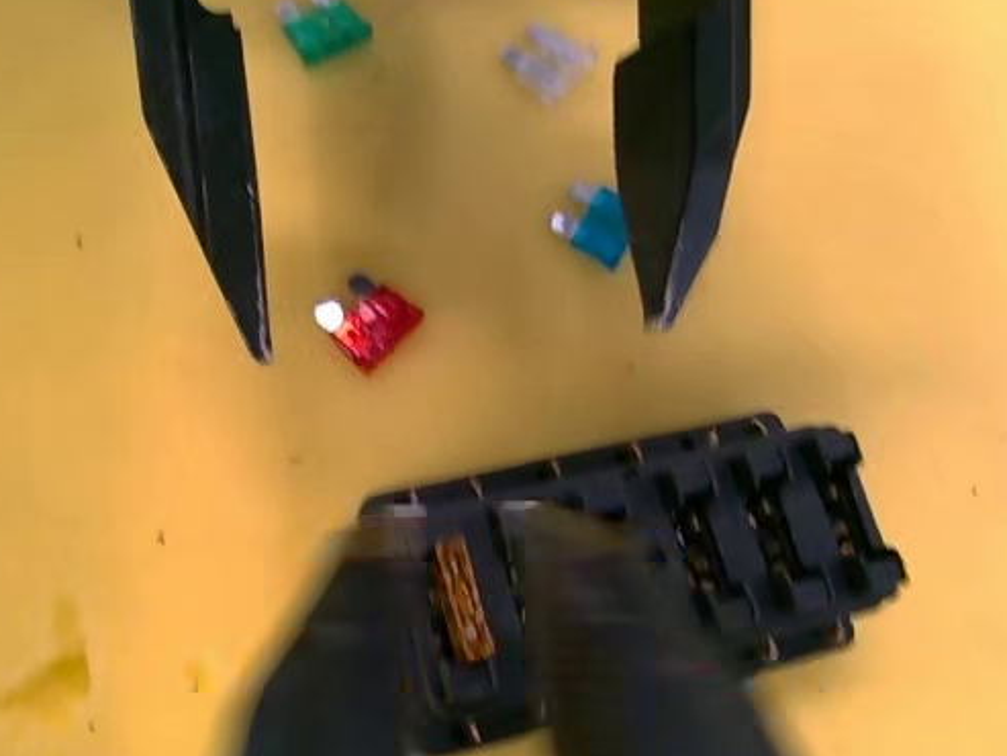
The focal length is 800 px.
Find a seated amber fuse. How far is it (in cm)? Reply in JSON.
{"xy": [468, 632], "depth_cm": 13.6}
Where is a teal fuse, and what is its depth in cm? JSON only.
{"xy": [601, 233], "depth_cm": 18.3}
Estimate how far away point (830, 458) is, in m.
0.15
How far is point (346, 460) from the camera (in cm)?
16.7
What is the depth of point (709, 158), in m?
0.14
